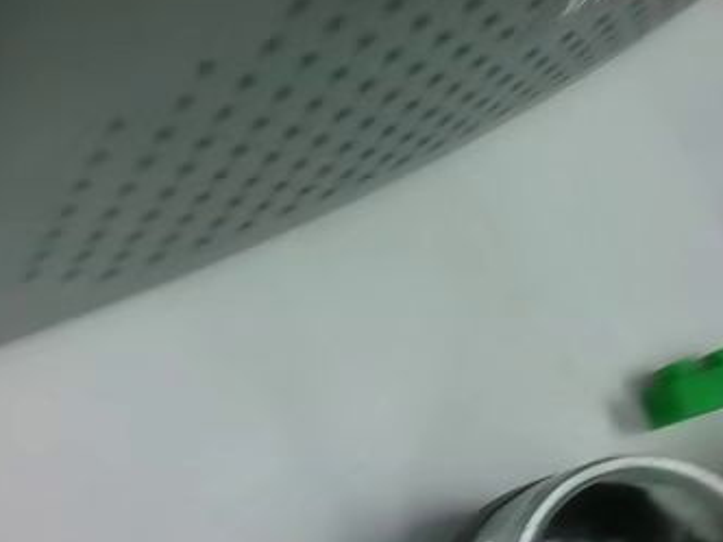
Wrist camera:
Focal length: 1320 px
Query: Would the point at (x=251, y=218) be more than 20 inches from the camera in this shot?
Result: Nope.
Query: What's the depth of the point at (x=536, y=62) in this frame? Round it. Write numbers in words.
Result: Eleven inches.
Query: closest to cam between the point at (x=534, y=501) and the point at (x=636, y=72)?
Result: The point at (x=534, y=501).
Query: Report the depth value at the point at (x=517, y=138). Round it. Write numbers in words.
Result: Fourteen inches.
